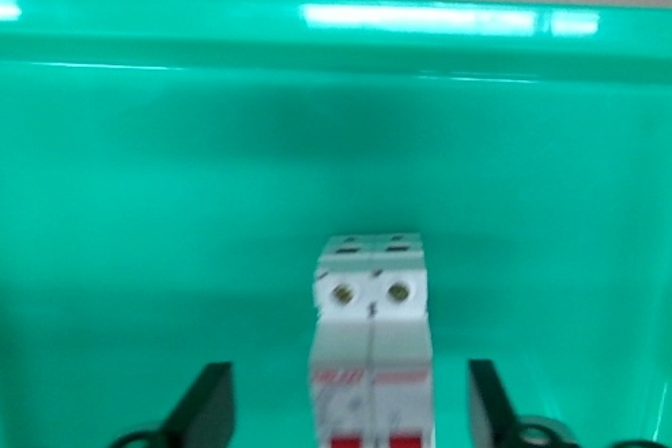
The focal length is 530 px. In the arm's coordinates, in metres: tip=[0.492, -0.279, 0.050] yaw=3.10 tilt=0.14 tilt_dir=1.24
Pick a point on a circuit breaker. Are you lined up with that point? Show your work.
Circuit breaker: pixel (370, 364)
Where the gripper would land: (349, 380)
Error right in the image ≈ 0.007 m
Error up in the image ≈ 0.013 m
Image right, in the arm's axes = (cos(yaw), sin(yaw)) = (cos(3.10), sin(3.10)) = (-0.999, 0.042)
Image up, in the arm's axes = (-sin(yaw), cos(yaw)) = (-0.042, -0.999)
Move = error right × image right + error up × image up = 0.007 × (-0.999, 0.042) + 0.013 × (-0.042, -0.999) = (-0.008, -0.013) m
Target = tip + move = (0.492, -0.279) + (-0.008, -0.013) = (0.484, -0.292) m
Distance to move = √((-0.008)² + (-0.013)²) = 0.015 m
Lined up (within 0.02 m)? 0.015 < 0.02, so yes
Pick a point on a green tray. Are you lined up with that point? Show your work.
Green tray: pixel (596, 166)
Where the gripper would land: (349, 380)
Error right in the image ≈ 0.090 m
Error up in the image ≈ 0.057 m
Image right, in the arm's axes = (cos(yaw), sin(yaw)) = (cos(3.10), sin(3.10)) = (-0.999, 0.042)
Image up, in the arm's axes = (-sin(yaw), cos(yaw)) = (-0.042, -0.999)
Move = error right × image right + error up × image up = 0.090 × (-0.999, 0.042) + 0.057 × (-0.042, -0.999) = (-0.092, -0.053) m
Target = tip + move = (0.492, -0.279) + (-0.092, -0.053) = (0.400, -0.332) m
Distance to move = √((-0.092)² + (-0.053)²) = 0.106 m
Lined up (within 0.02 m)? 0.106 ≥ 0.02, so no
